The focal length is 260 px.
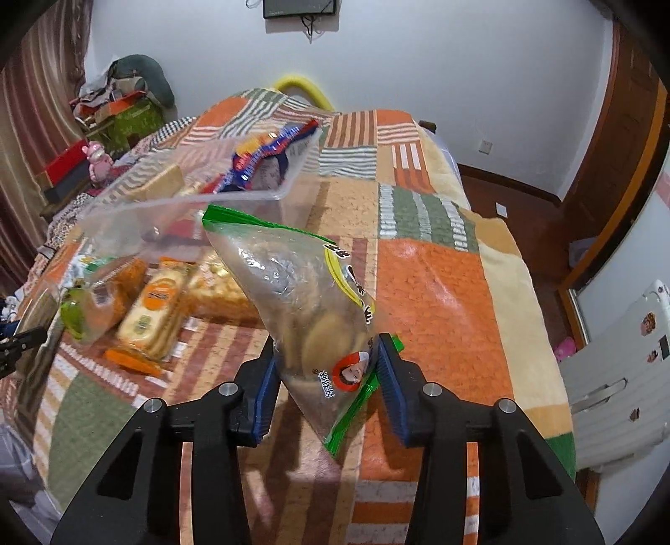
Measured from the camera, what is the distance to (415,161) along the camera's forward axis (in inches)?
18.11

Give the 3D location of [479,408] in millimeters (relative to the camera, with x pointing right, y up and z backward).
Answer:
(50, -43, -67)

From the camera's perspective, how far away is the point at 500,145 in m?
1.295

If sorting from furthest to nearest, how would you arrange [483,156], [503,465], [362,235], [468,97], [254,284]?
[483,156]
[468,97]
[362,235]
[254,284]
[503,465]

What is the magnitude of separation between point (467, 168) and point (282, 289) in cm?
186.2

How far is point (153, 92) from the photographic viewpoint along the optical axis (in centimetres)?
107.0

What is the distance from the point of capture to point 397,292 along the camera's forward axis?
7.34 inches

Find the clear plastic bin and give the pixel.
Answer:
(201, 201)

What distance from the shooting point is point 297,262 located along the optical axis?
0.093 m

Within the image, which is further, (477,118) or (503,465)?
(477,118)

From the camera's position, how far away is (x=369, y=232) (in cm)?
22.5

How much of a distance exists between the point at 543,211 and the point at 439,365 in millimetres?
2024

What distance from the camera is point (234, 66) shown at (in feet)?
3.611

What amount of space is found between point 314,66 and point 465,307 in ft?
5.100

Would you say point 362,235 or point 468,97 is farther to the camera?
point 468,97

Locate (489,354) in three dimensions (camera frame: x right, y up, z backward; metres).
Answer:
(0.113, -0.053, -0.149)

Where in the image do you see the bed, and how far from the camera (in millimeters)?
[436,294], 183 millimeters

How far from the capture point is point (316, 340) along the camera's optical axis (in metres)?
0.089

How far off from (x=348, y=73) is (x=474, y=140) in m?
0.905
